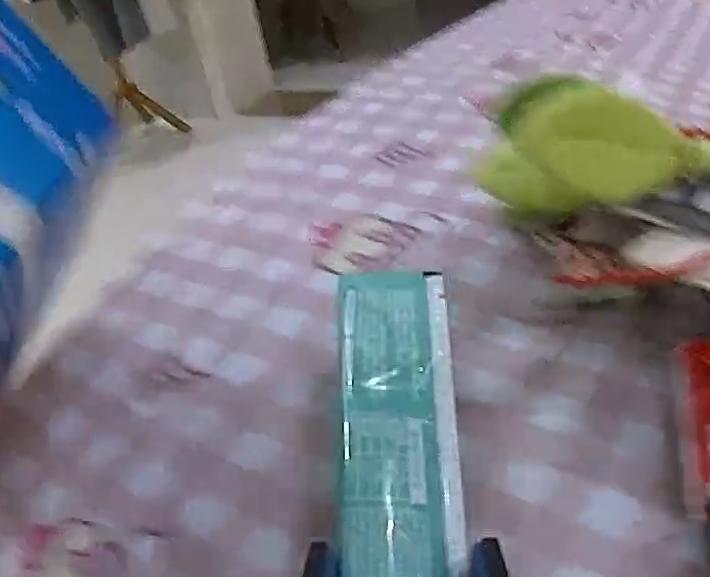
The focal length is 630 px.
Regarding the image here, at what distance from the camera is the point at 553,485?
0.503 ft

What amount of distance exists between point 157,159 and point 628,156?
7.814 ft

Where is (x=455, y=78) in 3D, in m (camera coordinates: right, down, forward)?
(0.062, -0.138, 0.391)

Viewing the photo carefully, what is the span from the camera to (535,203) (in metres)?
0.199

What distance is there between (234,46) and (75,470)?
99.40 inches

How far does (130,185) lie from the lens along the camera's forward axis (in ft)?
7.213

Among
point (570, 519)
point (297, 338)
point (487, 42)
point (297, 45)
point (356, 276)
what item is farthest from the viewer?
point (297, 45)

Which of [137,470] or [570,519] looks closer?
[570,519]

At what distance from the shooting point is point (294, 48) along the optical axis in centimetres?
297.4

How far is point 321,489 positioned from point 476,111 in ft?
0.821

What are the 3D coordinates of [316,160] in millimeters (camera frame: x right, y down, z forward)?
(-20, -68, 326)

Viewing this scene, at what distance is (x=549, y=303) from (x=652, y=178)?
0.059 m

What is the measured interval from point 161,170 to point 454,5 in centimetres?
213.5

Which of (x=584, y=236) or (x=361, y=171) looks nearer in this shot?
(x=584, y=236)

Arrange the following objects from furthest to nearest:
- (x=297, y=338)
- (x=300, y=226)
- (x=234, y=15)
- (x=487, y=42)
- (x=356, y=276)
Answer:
(x=234, y=15)
(x=487, y=42)
(x=300, y=226)
(x=297, y=338)
(x=356, y=276)

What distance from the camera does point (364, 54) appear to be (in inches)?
112.68

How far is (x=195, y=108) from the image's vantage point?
2.559 meters

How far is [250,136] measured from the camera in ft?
7.592

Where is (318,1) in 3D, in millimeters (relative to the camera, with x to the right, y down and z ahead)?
(-180, -1322, 2677)

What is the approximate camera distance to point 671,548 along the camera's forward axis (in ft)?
0.430

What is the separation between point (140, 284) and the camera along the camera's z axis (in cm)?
26.5

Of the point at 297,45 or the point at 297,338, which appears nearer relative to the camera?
the point at 297,338

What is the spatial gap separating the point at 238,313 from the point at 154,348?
3.4cm
